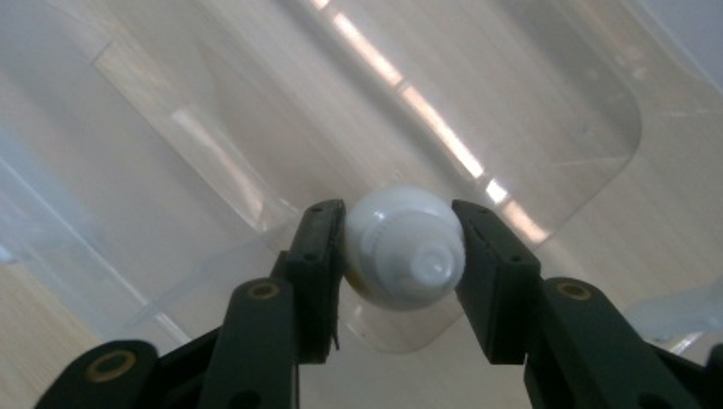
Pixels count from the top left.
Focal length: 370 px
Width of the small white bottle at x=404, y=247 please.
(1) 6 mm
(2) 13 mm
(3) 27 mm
3
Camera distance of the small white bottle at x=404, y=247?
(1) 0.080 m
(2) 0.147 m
1
